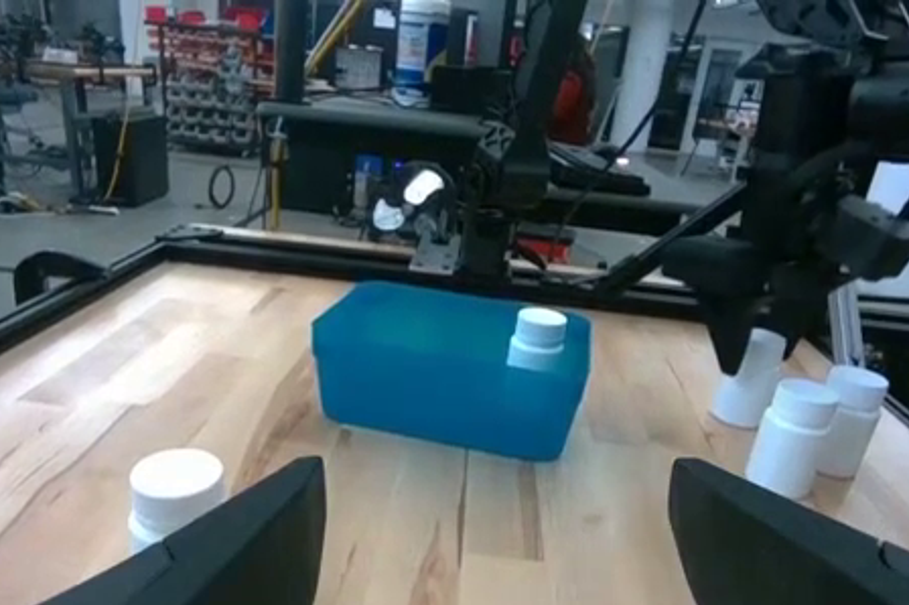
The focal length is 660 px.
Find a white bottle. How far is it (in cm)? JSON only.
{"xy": [798, 415], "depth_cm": 42.1}
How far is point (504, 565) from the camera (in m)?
0.368
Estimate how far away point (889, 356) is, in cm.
83.6
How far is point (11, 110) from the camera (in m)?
3.502
